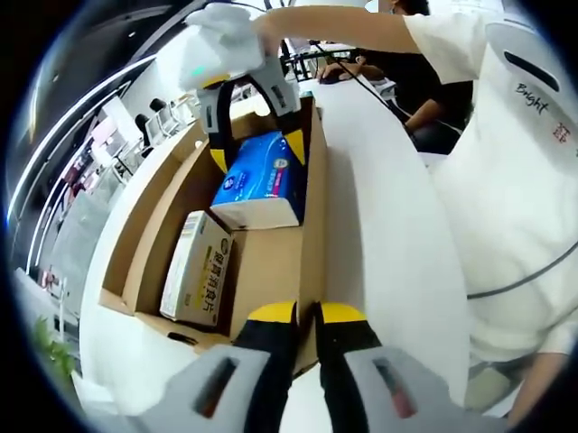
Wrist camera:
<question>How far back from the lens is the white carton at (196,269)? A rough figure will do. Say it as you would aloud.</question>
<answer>seventeen centimetres</answer>
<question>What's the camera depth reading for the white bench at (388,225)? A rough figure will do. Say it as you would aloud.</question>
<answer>nineteen centimetres</answer>
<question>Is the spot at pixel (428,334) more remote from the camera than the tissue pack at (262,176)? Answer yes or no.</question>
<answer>no</answer>
